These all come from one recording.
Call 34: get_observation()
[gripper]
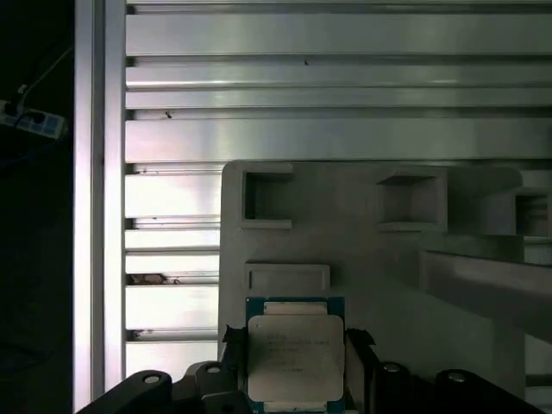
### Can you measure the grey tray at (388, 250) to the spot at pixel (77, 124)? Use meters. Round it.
about 0.24 meters

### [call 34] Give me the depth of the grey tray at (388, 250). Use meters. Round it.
about 0.24 meters

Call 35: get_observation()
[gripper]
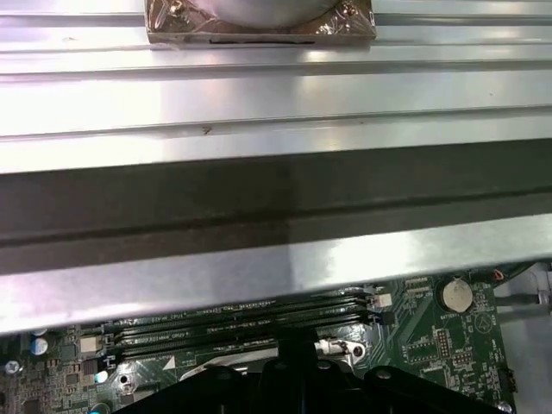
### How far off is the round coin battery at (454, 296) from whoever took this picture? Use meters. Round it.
about 0.21 meters

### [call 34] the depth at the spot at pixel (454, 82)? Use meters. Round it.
about 0.25 meters

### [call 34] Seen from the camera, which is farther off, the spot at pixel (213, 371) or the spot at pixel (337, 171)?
the spot at pixel (337, 171)

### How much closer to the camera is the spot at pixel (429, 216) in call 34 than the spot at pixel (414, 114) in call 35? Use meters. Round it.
0.04 meters

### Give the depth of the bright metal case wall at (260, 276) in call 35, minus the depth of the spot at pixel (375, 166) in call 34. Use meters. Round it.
-0.20 meters

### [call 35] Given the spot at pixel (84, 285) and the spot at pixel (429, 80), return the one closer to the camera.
the spot at pixel (84, 285)

